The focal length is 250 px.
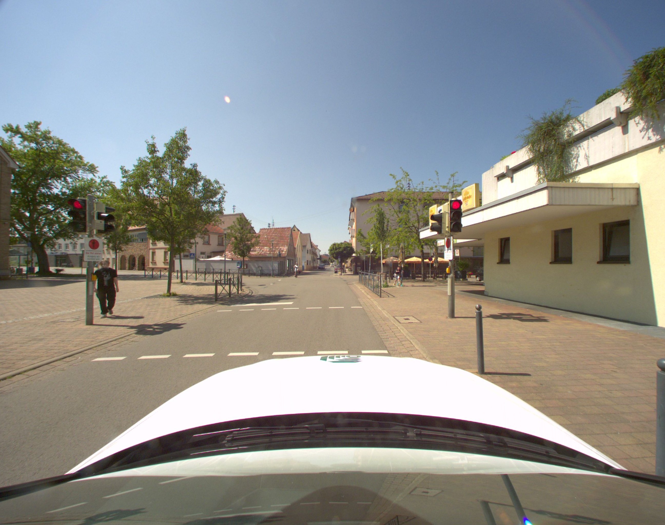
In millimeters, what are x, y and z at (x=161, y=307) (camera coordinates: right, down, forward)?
(-6344, 1652, 8994)

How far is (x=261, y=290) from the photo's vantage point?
52.7 feet

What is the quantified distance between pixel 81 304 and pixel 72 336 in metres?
5.78

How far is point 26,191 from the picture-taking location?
24386mm

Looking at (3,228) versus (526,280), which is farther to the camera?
(3,228)

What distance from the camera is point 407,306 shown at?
26.8ft

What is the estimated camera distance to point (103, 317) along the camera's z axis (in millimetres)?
7120

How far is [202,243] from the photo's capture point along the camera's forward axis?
44478 millimetres

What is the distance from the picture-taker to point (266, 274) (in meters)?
34.0

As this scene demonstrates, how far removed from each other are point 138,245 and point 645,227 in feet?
189

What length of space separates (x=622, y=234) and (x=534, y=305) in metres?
2.77

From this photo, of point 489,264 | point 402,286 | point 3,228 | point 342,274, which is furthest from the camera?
point 342,274

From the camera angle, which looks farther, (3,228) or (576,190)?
(3,228)

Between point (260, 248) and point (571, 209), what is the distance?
38.2 m

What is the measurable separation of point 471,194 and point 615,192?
10.9 ft

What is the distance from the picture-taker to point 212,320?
6.91m

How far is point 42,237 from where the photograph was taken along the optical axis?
26299 millimetres

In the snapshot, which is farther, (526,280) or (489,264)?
(489,264)

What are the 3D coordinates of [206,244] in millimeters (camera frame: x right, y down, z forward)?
(-23545, -2925, 45015)

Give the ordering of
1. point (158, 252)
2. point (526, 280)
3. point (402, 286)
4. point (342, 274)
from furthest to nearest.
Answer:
1. point (158, 252)
2. point (342, 274)
3. point (402, 286)
4. point (526, 280)

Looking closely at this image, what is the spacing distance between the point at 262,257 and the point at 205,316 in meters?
32.4

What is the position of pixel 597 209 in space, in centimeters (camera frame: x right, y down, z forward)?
(662, -129, 632)

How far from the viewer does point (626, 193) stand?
561 cm
